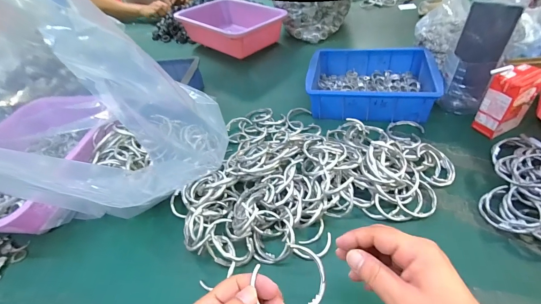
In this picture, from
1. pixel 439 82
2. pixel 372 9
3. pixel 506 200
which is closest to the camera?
pixel 506 200

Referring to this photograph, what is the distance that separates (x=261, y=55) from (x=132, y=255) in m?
0.598

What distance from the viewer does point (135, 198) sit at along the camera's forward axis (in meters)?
0.429

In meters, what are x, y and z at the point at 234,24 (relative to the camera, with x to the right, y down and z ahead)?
(-0.120, -0.437, 0.910)

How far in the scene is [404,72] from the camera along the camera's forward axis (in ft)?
1.896

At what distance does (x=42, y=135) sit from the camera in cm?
55.4

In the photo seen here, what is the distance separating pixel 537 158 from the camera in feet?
1.226

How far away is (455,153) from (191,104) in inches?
17.27

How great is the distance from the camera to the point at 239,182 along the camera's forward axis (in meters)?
0.443

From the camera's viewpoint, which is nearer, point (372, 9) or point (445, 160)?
point (445, 160)

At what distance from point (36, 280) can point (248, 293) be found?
1.159ft

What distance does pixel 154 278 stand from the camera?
14.85 inches

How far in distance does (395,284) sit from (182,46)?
3.032ft

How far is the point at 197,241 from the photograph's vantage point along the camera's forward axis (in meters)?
0.361

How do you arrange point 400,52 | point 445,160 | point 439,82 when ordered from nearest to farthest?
point 445,160, point 439,82, point 400,52

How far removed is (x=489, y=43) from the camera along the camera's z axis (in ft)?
1.382

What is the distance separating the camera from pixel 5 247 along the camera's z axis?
43.5 cm

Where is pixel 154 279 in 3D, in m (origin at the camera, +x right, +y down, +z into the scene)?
(-0.154, 0.171, 0.376)

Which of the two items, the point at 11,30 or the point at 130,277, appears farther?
the point at 11,30

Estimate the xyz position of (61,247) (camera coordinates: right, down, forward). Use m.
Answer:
(-0.311, 0.142, 0.426)

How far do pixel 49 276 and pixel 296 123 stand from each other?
448 mm

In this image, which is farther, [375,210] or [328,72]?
[328,72]

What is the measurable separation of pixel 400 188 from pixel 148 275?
37.6 cm
